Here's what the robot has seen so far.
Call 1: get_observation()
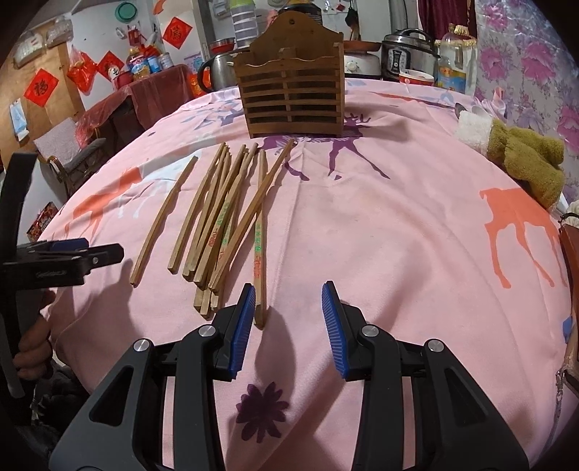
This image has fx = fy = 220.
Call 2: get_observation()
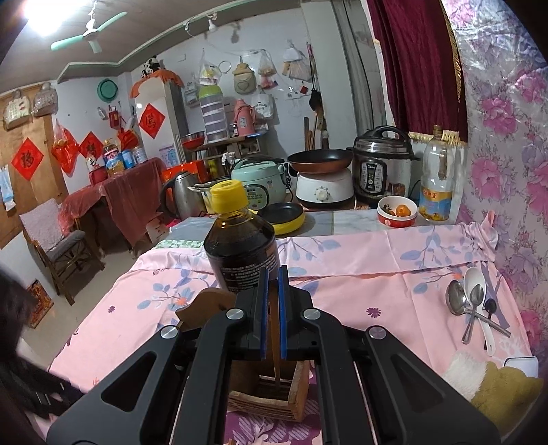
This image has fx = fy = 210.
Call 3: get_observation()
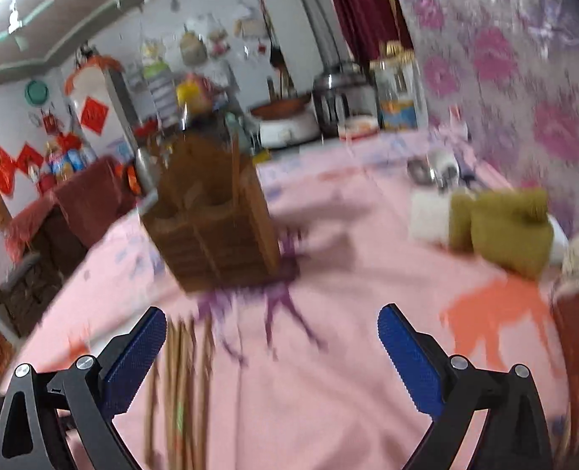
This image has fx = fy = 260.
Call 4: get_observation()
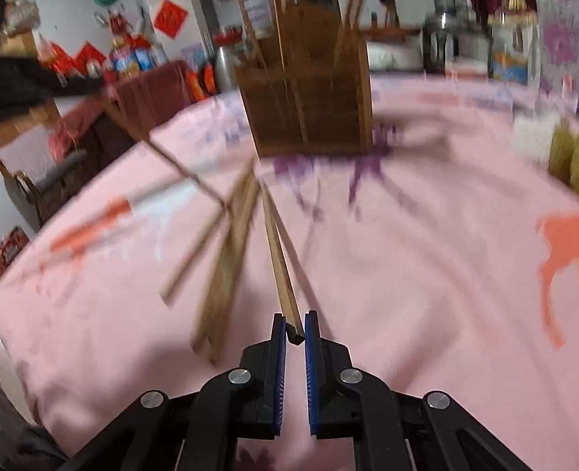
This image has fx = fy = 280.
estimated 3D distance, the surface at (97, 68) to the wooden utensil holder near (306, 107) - 2044mm.
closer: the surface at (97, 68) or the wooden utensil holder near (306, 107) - The wooden utensil holder near (306, 107).
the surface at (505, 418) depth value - 85mm.
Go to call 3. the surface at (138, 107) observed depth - 2103mm.
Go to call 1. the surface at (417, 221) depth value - 157mm.
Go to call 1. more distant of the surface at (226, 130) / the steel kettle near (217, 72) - The steel kettle near (217, 72).
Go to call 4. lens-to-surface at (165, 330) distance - 181mm.
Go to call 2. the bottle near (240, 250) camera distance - 188mm.
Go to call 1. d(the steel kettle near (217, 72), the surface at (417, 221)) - 1100mm.
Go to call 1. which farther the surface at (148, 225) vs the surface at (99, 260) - The surface at (148, 225).
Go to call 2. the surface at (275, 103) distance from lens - 2031mm.
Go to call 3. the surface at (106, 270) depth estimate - 471mm.
